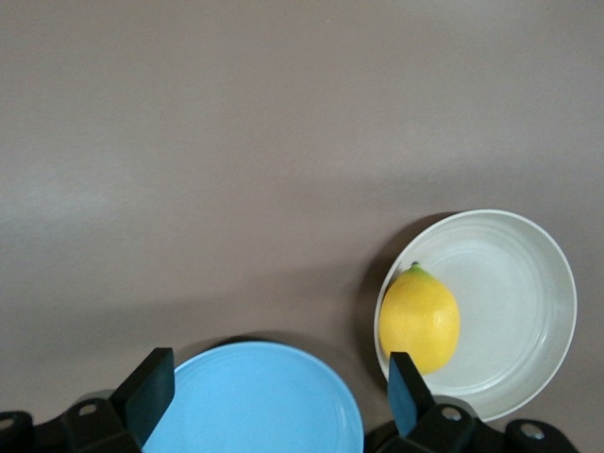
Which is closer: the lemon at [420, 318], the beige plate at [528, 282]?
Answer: The lemon, by the look of it.
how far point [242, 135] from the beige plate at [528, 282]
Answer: Somewhere around 30.0 cm.
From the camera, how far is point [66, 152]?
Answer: It's about 28.5 cm away.
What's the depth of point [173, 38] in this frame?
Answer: 28.8 cm or so.
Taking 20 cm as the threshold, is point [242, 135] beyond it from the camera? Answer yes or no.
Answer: yes
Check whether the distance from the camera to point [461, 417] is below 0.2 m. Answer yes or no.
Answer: yes
